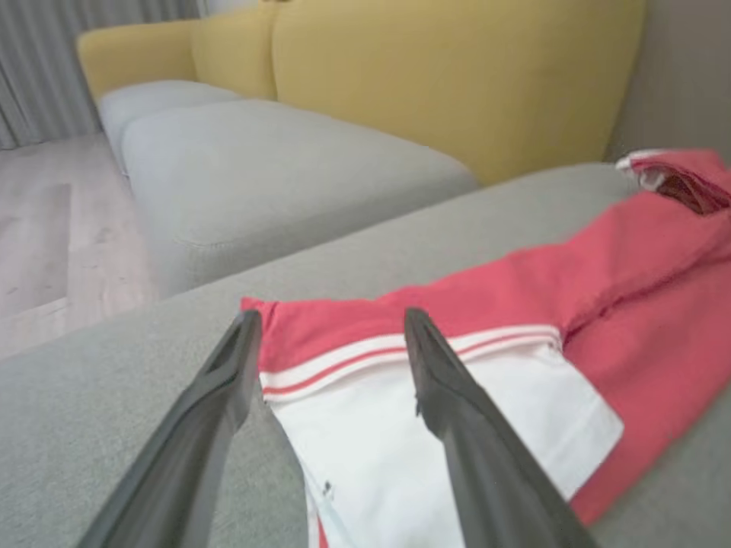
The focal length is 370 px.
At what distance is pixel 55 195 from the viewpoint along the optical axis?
5.125ft

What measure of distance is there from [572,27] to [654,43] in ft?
0.84

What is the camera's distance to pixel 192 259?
0.47 metres

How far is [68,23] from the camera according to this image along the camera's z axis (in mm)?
2354

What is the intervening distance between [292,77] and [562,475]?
141.7 cm

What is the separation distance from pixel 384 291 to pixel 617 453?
169 mm

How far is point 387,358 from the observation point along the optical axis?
0.620 feet

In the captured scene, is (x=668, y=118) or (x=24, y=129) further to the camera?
(x=24, y=129)

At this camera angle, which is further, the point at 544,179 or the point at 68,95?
the point at 68,95

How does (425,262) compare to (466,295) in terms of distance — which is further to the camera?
(425,262)

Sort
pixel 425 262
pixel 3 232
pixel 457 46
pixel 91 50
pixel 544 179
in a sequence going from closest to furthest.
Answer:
pixel 425 262
pixel 544 179
pixel 457 46
pixel 3 232
pixel 91 50

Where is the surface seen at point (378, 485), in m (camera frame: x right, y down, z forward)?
(0.005, 0.085, 0.146)

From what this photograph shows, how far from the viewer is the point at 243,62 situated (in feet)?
5.14

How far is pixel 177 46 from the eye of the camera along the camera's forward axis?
2.10m

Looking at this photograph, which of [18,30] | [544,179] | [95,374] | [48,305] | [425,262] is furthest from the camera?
[18,30]

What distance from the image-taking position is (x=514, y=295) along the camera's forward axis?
0.765 ft

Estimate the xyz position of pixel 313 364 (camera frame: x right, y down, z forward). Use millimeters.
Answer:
(-27, 47, 192)

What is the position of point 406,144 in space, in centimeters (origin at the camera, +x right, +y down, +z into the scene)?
(8.0, -25.8, 76.2)

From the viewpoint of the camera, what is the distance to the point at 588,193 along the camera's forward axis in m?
0.46

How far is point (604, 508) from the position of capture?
0.16 m

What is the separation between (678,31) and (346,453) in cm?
94.6

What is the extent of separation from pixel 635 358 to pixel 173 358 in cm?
27.3

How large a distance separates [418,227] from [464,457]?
335 millimetres
